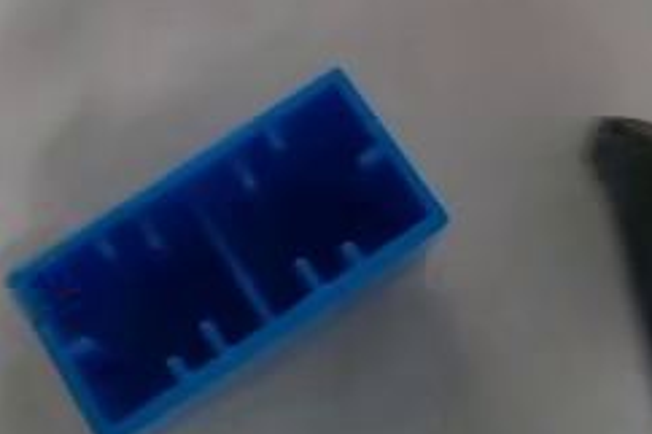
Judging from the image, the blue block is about 3.4 cm long.
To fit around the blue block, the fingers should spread 1.7 cm.
